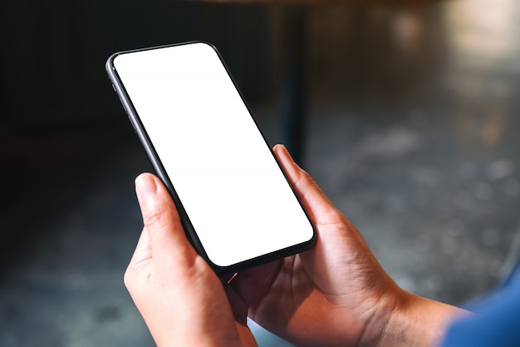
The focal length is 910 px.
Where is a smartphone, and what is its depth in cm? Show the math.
Pixel: (211, 155)
Endpoints: (144, 48), (274, 258)
Apparent span = sqrt((274 - 144)^2 + (258 - 48)^2) = 247 px
Real span ≈ 14.0 cm
Distance = focal length * real span / apparent span = 910 * 14.0 / 247 = 51.6 cm
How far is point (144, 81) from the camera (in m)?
0.53
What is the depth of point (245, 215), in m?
0.51
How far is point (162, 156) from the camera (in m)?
0.51
